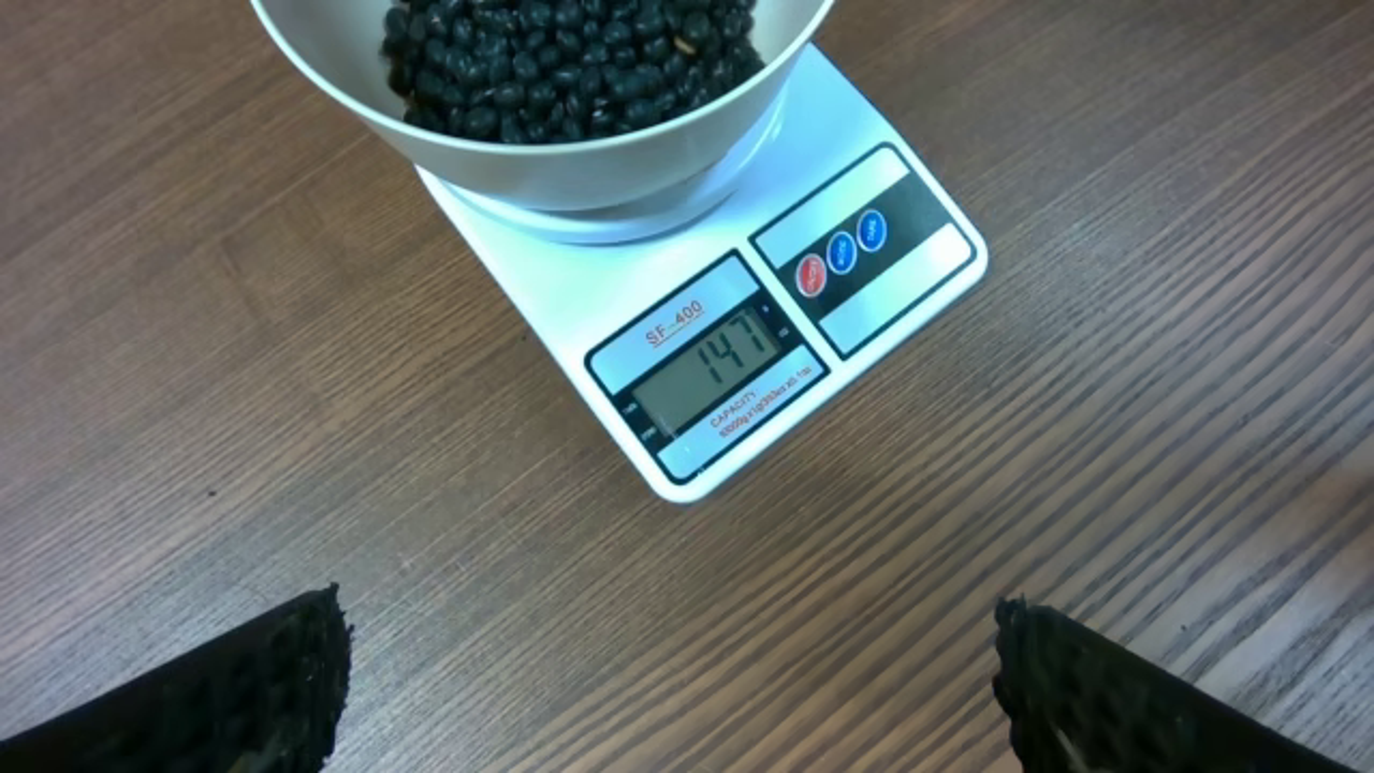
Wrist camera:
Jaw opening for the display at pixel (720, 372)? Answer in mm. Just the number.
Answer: 20
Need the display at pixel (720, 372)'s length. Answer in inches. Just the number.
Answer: 2.0
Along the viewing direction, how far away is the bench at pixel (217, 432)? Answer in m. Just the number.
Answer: 0.252
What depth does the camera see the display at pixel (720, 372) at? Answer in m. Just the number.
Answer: 0.241
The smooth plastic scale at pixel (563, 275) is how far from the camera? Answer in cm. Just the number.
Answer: 24.4
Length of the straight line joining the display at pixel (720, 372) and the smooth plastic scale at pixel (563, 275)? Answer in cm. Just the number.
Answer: 6.4
